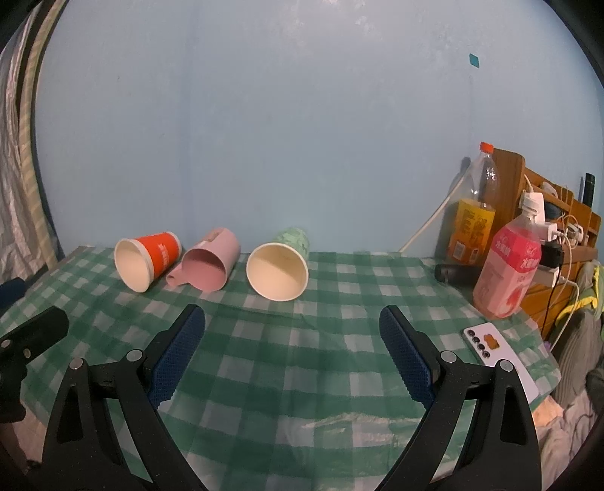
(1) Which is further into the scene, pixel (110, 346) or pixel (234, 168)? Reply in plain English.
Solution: Comparing pixel (110, 346) with pixel (234, 168), the object at greater depth is pixel (234, 168).
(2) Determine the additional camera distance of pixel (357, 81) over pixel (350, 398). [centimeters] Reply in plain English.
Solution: The depth gap between pixel (350, 398) and the farther pixel (357, 81) is 11.5cm.
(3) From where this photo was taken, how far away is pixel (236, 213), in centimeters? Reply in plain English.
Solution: The range from the camera to pixel (236, 213) is 39.9cm.
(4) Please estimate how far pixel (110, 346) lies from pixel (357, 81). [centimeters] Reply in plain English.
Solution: Pixel (110, 346) and pixel (357, 81) sit about 53.1cm from each other.
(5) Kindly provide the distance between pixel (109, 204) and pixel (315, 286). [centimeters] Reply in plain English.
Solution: The direct distance between pixel (109, 204) and pixel (315, 286) works out to 46.9cm.
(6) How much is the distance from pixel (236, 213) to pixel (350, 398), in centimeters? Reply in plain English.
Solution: The distance of pixel (236, 213) from pixel (350, 398) is about 33.9cm.
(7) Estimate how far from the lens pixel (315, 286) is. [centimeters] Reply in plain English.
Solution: Pixel (315, 286) has a depth from the camera of 34.7cm.
